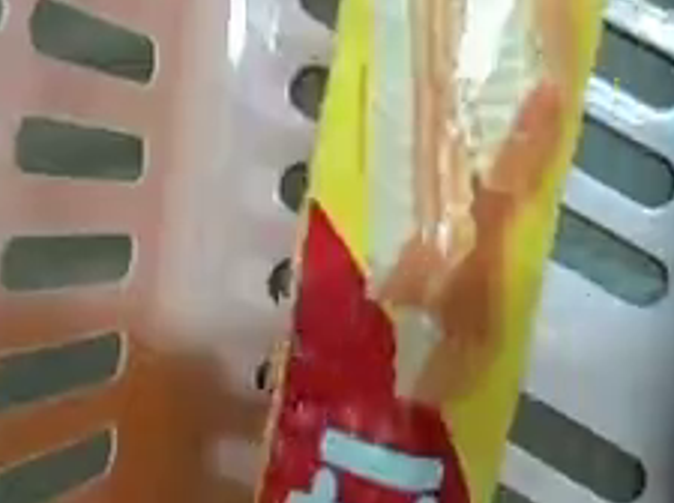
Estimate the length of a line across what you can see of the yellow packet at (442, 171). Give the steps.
Physical size ~ 2.2 cm
Opposite edges: (315, 150), (560, 191)
Size in the image = sqrt((560 - 315)**2 + (191 - 150)**2) = 248 px
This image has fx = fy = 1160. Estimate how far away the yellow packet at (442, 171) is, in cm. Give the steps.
Depth = focal length * physical size / size in the image = 1160 * 2.2 / 248 = 10.3 cm
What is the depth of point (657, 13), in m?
0.212
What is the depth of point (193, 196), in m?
0.213
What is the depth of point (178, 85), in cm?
21.0
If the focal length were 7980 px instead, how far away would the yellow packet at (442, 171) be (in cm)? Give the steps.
Depth = focal length * physical size / size in the image = 7980 * 2.2 / 248 = 70.8 cm
